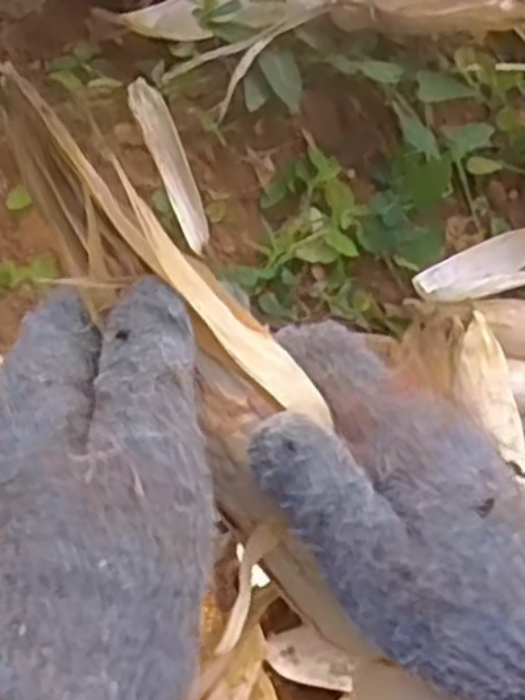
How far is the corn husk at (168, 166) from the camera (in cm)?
85.3
